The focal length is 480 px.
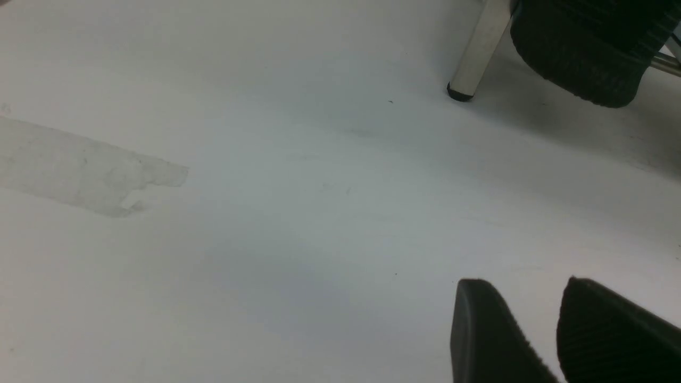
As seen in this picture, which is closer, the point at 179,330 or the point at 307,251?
the point at 179,330

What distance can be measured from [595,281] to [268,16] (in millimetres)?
322

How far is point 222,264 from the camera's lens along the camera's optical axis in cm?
23.9

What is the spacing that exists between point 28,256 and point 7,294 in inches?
0.79

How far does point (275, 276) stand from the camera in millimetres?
241

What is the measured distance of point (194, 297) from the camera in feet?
0.734

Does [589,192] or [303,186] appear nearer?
[303,186]

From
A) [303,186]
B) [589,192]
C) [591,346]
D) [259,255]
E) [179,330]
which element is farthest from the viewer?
[589,192]

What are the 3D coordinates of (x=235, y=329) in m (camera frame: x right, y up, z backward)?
(-0.049, -0.060, -0.218)

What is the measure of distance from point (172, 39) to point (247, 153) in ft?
0.425

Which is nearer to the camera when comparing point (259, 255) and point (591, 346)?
point (591, 346)

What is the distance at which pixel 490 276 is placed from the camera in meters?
0.272

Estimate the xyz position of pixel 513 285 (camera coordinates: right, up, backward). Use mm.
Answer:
(96, -50, -271)

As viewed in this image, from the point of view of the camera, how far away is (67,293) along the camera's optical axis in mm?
212

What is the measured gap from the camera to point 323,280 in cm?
24.5

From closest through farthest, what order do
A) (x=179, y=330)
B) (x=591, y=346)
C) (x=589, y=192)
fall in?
1. (x=591, y=346)
2. (x=179, y=330)
3. (x=589, y=192)

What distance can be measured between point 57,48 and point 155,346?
0.748 feet

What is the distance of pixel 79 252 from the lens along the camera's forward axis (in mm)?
226

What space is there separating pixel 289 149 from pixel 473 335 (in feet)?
0.749

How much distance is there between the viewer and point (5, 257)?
8.56 inches

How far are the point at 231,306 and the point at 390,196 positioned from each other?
122 millimetres

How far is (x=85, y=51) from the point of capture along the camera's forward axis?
1.069 ft

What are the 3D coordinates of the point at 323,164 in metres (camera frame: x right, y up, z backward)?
(-0.012, 0.021, -0.303)
